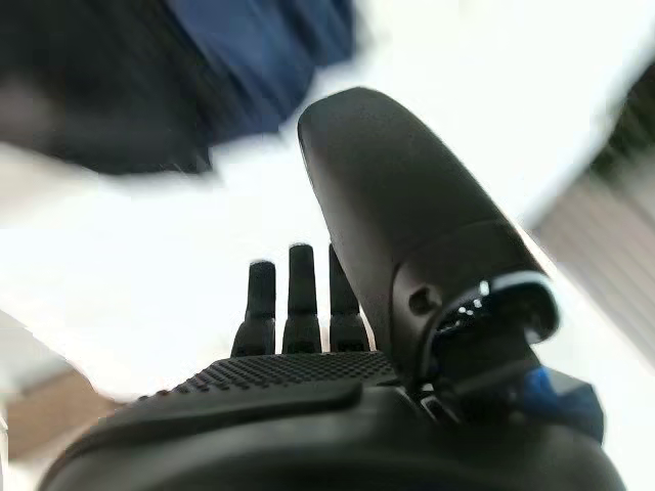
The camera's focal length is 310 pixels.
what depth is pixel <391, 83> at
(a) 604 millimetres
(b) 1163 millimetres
(a) 604 millimetres
